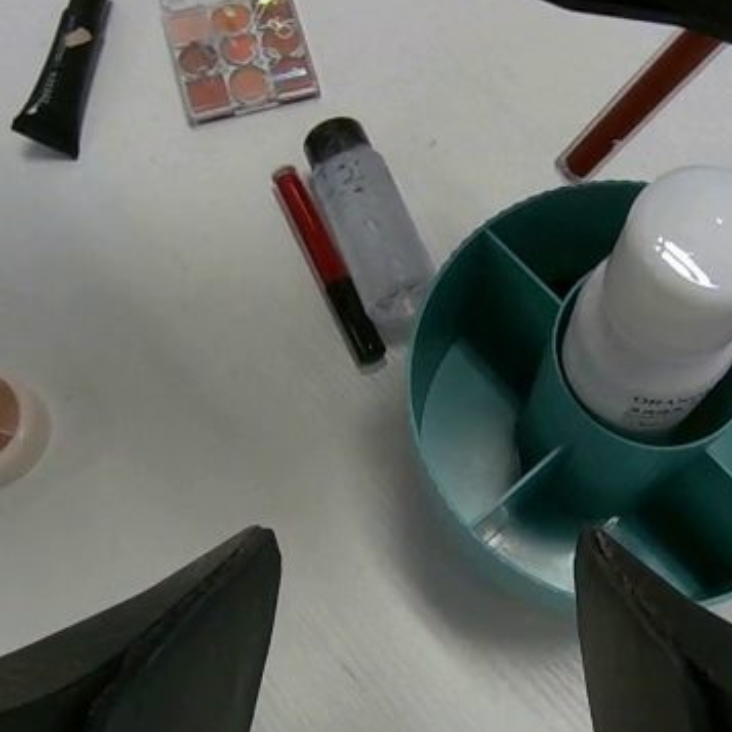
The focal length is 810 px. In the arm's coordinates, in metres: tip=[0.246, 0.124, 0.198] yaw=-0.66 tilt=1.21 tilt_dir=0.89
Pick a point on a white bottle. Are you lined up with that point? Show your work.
White bottle: at (661, 312)
Going straight down, the gripper lands at: (424, 643)
Gap right in the picture ≈ 0.051 m
Gap up in the picture ≈ 0.056 m
Picture right, in the arm's axes = (cos(yaw), sin(yaw)) = (cos(-0.66), sin(-0.66)) = (0.790, -0.613)
Picture up, in the arm's axes = (-sin(yaw), cos(yaw)) = (0.613, 0.790)
Move = gap right × picture right + gap up × picture up = 0.051 × (0.790, -0.613) + 0.056 × (0.613, 0.790) = (0.075, 0.013) m
New position = tip + move = (0.246, 0.124) + (0.075, 0.013) = (0.321, 0.137) m
Length of the move = √(0.075² + 0.013²) = 0.076 m
Lined up (within 0.02 m)? 0.076 ≥ 0.02, so no
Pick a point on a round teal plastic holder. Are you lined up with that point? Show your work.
Round teal plastic holder: at (720, 503)
Going straight down, the gripper lands at: (424, 643)
Gap right in the picture ≈ 0.096 m
Gap up in the picture ≈ 0.039 m
Picture right, in the arm's axes = (cos(yaw), sin(yaw)) = (cos(-0.66), sin(-0.66)) = (0.790, -0.613)
Picture up, in the arm's axes = (-sin(yaw), cos(yaw)) = (0.613, 0.790)
Move = gap right × picture right + gap up × picture up = 0.096 × (0.790, -0.613) + 0.039 × (0.613, 0.790) = (0.100, -0.028) m
New position = tip + move = (0.246, 0.124) + (0.100, -0.028) = (0.346, 0.096) m
Length of the move = √(0.100² + (-0.028)²) = 0.104 m
Lined up (within 0.02 m)? 0.104 ≥ 0.02, so no
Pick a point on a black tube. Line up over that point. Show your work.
Black tube: at (52, 113)
Going straight down, the gripper lands at: (424, 643)
Gap right in the picture ≈ -0.180 m
Gap up in the picture ≈ 0.238 m
Picture right, in the arm's axes = (cos(yaw), sin(yaw)) = (cos(-0.66), sin(-0.66)) = (0.790, -0.613)
Picture up, in the arm's axes = (-sin(yaw), cos(yaw)) = (0.613, 0.790)
Move = gap right × picture right + gap up × picture up = -0.180 × (0.790, -0.613) + 0.238 × (0.613, 0.790) = (0.004, 0.298) m
New position = tip + move = (0.246, 0.124) + (0.004, 0.298) = (0.250, 0.422) m
Length of the move = √(0.004² + 0.298²) = 0.298 m
Lined up to begin with (within 0.02 m)? 0.298 ≥ 0.02, so no
